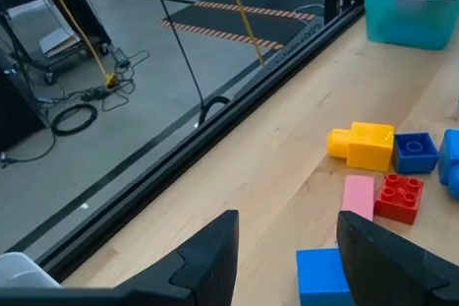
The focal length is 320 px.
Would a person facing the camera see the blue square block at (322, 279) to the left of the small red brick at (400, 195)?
no
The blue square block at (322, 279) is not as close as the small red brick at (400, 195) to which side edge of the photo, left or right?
right
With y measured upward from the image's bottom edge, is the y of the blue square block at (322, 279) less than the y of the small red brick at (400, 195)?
yes
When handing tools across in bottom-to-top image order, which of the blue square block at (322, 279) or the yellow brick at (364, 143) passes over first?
the blue square block
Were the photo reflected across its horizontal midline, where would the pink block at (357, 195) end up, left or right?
right
